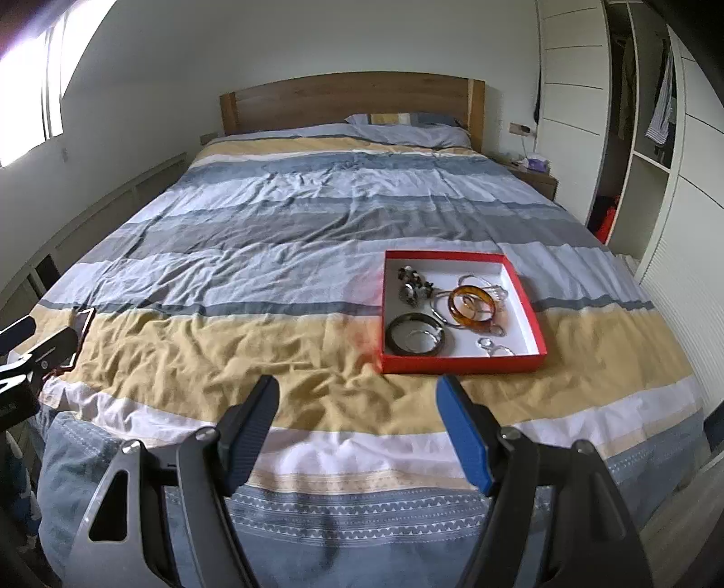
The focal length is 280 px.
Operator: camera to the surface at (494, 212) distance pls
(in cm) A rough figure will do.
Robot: About 63 centimetres.
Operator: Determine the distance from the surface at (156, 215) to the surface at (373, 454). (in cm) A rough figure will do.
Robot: About 100 centimetres.
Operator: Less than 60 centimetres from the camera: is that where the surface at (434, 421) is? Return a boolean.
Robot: True
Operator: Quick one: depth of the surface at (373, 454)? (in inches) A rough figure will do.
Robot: About 9 inches.
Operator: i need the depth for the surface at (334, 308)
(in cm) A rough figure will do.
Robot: About 39 centimetres.
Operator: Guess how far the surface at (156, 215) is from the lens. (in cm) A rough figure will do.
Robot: About 75 centimetres.
